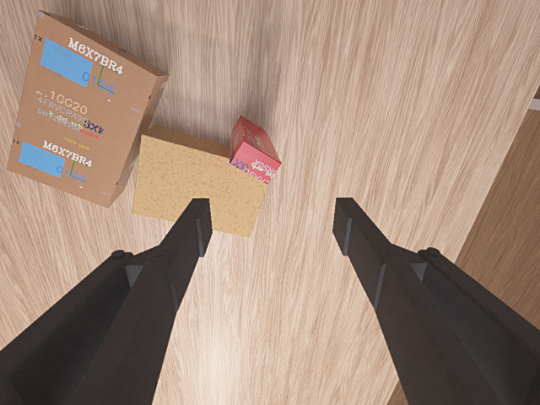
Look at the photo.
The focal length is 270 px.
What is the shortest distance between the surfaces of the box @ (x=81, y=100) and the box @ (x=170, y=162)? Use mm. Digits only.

5

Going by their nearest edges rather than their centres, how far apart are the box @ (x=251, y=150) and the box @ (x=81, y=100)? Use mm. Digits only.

97

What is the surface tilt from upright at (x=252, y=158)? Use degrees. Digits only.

90

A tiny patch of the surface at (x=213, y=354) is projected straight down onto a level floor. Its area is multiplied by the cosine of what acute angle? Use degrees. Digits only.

0

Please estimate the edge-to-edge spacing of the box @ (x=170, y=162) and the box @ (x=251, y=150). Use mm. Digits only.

11

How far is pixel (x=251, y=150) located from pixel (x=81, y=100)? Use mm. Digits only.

198

